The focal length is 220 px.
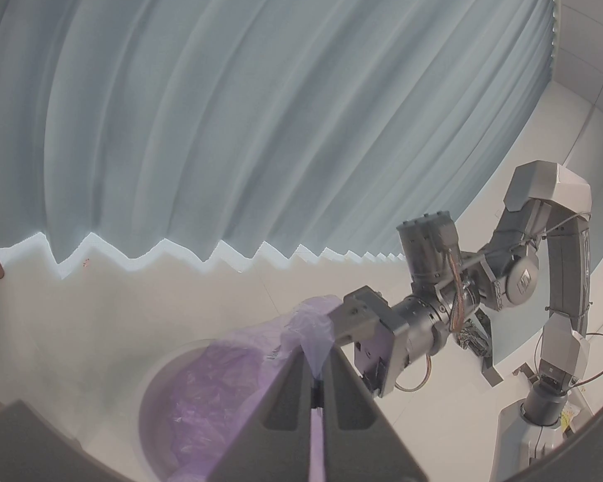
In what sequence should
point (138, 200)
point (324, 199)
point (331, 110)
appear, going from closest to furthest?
point (138, 200) < point (331, 110) < point (324, 199)

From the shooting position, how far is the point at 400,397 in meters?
0.61

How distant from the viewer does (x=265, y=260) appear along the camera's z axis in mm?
849

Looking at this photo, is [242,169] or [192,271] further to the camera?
[192,271]

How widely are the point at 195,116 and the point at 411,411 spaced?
108.2 cm

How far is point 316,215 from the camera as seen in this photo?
2.662 feet

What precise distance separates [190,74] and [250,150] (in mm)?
209

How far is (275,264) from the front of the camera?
2.830ft

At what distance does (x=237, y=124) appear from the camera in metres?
0.44

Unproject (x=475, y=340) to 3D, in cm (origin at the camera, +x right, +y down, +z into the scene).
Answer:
(117.2, 69.0, 113.4)

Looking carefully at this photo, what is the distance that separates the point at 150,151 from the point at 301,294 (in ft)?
2.15

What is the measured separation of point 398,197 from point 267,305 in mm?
839

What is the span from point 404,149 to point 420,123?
126 mm

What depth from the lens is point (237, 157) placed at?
0.48m

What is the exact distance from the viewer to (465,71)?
597 millimetres

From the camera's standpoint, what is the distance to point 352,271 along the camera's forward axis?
1.15 meters

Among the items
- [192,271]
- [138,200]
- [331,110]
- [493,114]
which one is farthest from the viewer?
[493,114]

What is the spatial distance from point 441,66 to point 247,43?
713mm

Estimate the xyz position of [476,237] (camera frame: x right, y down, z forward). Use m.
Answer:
(1.840, -0.028, 1.861)

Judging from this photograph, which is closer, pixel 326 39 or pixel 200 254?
pixel 326 39

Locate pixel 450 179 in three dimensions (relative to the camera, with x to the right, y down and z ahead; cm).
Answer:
(98.8, -40.3, 121.2)

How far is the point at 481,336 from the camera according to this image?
1147 millimetres

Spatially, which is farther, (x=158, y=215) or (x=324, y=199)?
(x=324, y=199)
